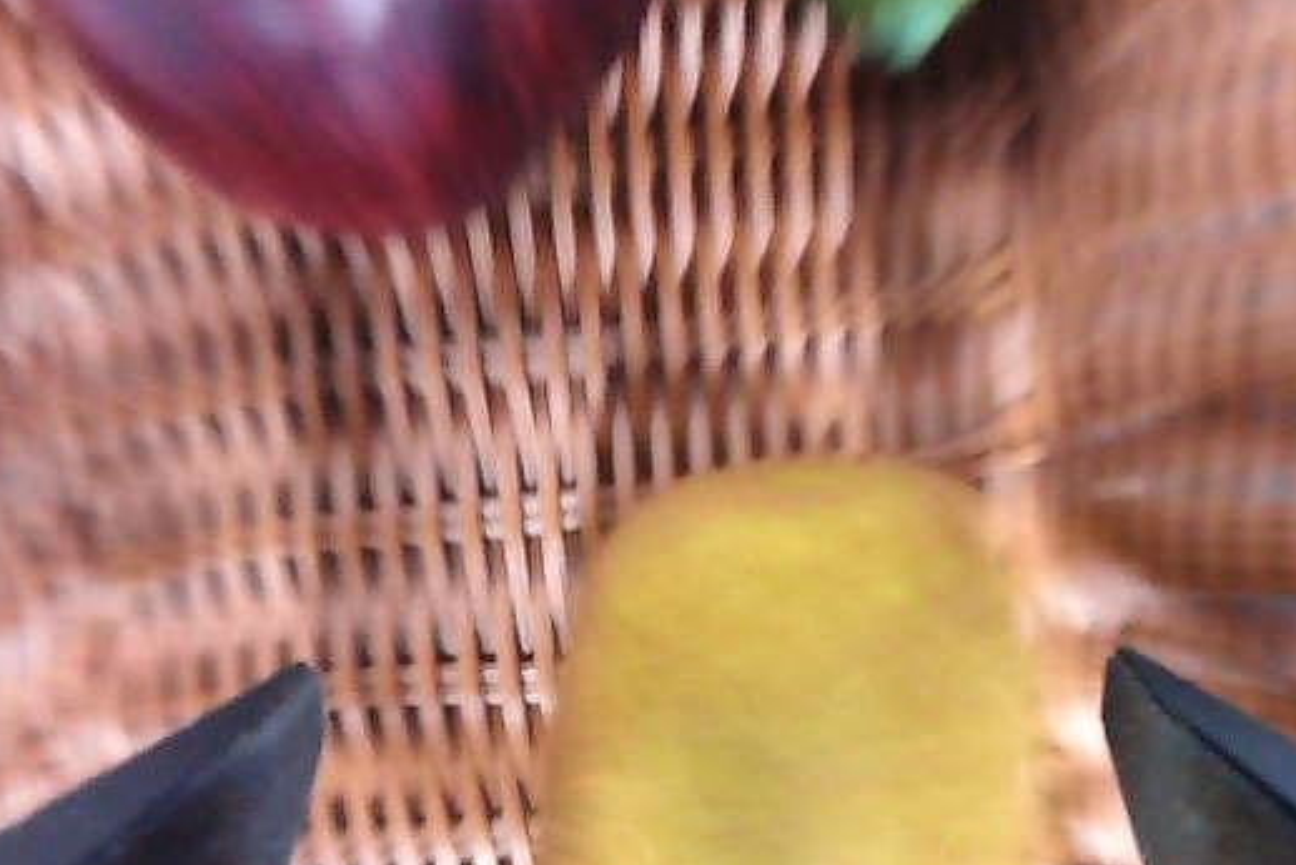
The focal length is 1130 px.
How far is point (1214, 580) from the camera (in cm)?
12.8
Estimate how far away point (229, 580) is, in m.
0.156
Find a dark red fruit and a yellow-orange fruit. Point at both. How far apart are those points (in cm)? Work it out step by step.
Dark red fruit: at (327, 1), depth ≈ 9.6 cm
Yellow-orange fruit: at (800, 743), depth ≈ 10.7 cm
Offset across the image ≈ 7.7 cm
Depth offset = 10.7 - 9.6 = 1.1 cm
Total distance = sqrt(offset across the image^2 + depth offset^2) = sqrt(7.7^2 + 1.1^2) = 7.8 cm
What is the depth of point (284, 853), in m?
0.113
